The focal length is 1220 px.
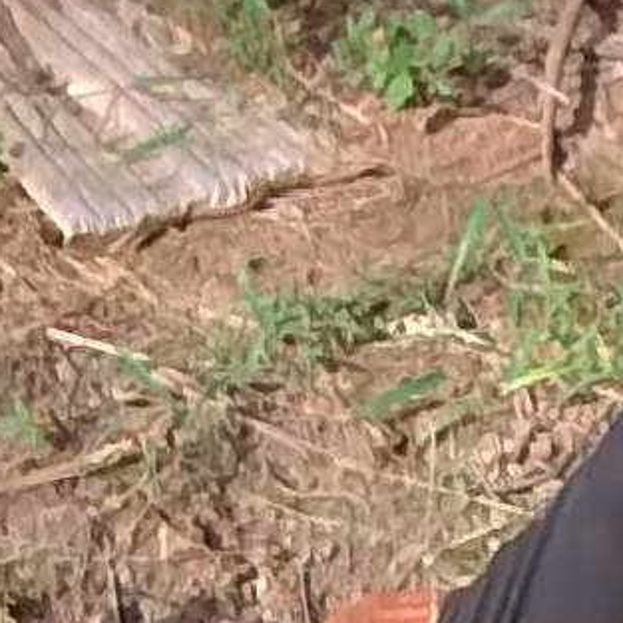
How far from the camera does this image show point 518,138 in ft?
3.34

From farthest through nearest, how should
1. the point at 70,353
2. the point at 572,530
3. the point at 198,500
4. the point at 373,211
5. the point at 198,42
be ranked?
the point at 198,42, the point at 373,211, the point at 70,353, the point at 198,500, the point at 572,530

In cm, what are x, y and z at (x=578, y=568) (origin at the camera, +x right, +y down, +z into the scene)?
(9.5, 9.2, 43.2)

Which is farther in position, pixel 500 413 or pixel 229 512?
pixel 500 413

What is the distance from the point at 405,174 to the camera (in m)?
0.97

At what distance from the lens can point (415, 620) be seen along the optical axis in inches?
18.90

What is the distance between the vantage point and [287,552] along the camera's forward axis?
633mm

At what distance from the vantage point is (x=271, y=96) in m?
1.09

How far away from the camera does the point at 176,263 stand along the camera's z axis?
91.2cm

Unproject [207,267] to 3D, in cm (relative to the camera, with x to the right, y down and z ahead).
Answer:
(-7.7, -3.2, 90.5)

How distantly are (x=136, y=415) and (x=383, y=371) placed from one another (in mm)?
157

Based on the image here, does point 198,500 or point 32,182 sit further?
point 32,182

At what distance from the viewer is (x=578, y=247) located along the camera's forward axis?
901 mm

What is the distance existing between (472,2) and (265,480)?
2.274 ft

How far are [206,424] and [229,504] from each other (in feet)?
0.20

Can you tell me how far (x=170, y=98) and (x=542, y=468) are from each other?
532 millimetres

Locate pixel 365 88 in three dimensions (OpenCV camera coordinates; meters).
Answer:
(0.047, -0.193, 1.059)

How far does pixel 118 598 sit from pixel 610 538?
27.6cm

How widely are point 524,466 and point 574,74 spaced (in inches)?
20.12

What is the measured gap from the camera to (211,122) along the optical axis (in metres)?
1.04

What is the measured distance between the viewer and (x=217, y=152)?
3.248 ft

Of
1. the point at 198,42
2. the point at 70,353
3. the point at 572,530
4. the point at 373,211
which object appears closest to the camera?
the point at 572,530

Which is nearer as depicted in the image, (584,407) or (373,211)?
(584,407)
